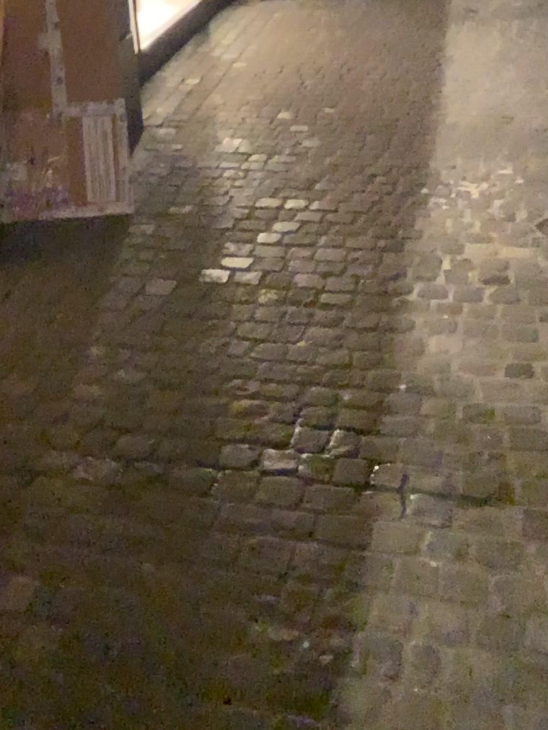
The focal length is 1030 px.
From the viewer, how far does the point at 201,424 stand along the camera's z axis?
2.46 metres

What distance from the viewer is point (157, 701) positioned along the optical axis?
5.74ft

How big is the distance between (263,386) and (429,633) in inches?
35.4

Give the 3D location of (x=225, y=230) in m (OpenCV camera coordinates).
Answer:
(-0.17, -0.46, 3.48)

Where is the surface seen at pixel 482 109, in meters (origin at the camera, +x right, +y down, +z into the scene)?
(0.95, -1.16, 4.60)

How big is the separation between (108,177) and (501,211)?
1.39m

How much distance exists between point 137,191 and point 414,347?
4.99 feet

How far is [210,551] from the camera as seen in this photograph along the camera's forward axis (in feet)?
6.79

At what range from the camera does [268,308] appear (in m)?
2.97

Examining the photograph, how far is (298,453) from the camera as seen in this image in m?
2.35

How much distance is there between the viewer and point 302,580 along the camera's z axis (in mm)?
1993

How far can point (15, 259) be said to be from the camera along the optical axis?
332 centimetres

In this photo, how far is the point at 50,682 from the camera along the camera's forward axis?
179cm

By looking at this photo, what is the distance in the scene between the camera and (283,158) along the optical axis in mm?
4109

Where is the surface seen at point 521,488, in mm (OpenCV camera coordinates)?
(519, 256, 2221)
